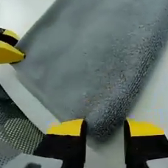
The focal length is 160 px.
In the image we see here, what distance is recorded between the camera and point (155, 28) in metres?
0.143

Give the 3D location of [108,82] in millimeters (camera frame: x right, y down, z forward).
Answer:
(22, -2, 140)

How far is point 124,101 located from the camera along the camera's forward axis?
0.437 feet

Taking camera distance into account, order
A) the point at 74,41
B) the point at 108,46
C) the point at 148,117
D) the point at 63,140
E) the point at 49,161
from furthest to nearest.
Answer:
the point at 74,41 > the point at 108,46 > the point at 148,117 > the point at 63,140 > the point at 49,161

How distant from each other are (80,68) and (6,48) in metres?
0.108

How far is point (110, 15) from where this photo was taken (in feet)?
0.560

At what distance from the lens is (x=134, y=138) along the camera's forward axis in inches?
3.38

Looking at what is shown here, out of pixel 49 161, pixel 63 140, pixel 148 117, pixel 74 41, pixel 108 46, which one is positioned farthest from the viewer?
pixel 74 41

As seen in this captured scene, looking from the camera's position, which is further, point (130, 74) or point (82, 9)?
point (82, 9)

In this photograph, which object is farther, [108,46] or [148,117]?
[108,46]

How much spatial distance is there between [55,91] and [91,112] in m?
0.048

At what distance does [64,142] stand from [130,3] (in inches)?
6.64

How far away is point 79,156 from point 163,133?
0.173 feet

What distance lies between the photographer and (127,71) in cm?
13.8

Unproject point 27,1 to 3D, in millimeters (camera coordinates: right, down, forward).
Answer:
(-139, -186, 310)

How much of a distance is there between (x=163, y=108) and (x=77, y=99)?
78 millimetres

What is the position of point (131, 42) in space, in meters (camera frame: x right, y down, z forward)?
(0.048, -0.041, 0.147)

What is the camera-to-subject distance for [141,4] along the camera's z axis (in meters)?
0.160

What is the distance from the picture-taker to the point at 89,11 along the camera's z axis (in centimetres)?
18.7

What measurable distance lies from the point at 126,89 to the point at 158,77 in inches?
1.38

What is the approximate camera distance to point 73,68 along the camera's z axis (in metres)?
0.163

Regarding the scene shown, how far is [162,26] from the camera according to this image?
0.144 m

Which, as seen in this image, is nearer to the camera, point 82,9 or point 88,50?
point 88,50
